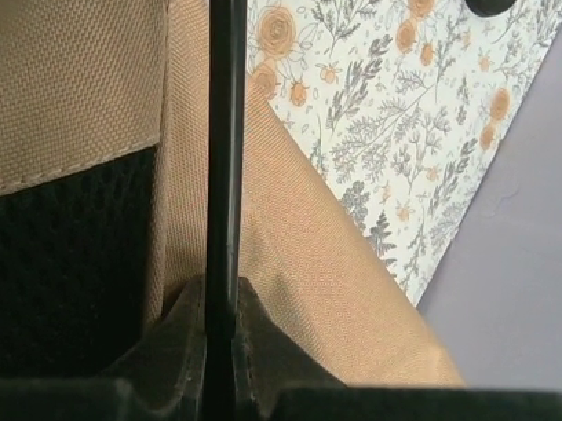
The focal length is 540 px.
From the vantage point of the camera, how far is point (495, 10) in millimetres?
596

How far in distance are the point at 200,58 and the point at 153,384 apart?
7.3 cm

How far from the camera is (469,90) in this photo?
2.044 feet

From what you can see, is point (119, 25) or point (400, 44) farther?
point (400, 44)

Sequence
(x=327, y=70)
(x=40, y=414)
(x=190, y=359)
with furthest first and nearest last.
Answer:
(x=327, y=70) → (x=190, y=359) → (x=40, y=414)

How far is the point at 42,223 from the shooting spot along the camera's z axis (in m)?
0.083

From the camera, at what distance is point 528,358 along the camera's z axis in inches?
22.75

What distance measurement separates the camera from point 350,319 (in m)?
0.182

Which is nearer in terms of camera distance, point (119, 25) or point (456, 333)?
point (119, 25)

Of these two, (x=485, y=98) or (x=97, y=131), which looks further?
(x=485, y=98)

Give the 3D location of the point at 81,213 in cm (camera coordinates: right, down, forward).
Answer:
(-3.3, 0.1, 8.8)

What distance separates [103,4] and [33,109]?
23 millimetres

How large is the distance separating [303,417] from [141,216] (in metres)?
0.071

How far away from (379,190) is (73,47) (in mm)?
494

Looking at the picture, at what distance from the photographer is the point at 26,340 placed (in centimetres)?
8.4

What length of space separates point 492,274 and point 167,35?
0.607 m

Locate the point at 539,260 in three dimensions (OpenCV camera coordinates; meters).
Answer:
(0.278, 0.055, 0.614)

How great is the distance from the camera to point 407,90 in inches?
21.77

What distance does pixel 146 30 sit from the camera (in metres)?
0.097

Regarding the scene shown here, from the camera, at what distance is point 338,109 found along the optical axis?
498 millimetres

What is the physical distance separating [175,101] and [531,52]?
67.8cm

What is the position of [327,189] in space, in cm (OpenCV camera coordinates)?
(1.5, -0.7, 17.9)

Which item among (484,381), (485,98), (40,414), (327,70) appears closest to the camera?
(40,414)
